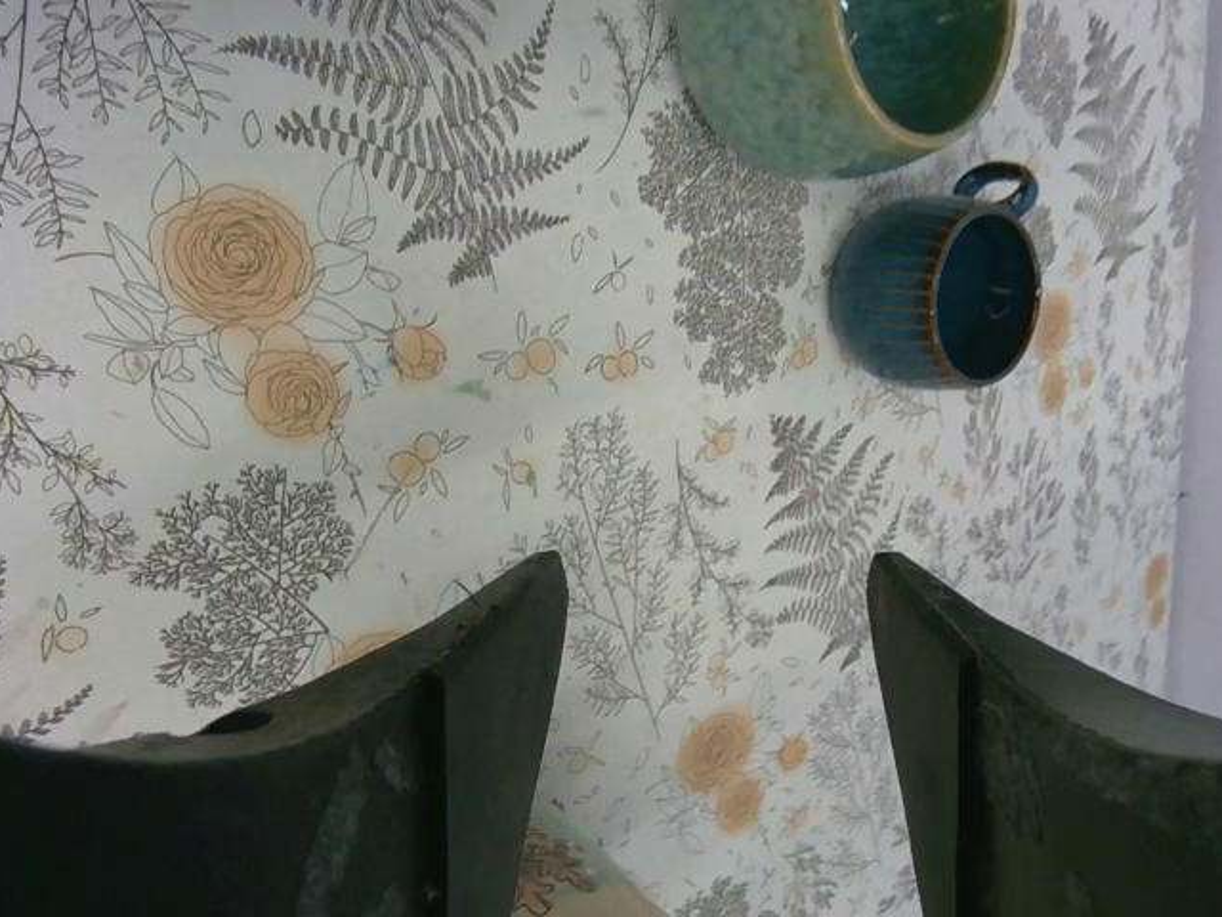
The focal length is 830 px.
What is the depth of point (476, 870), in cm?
9.7
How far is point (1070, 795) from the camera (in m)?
0.06
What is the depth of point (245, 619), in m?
0.26
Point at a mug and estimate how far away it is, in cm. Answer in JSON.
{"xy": [934, 272], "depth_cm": 32.4}
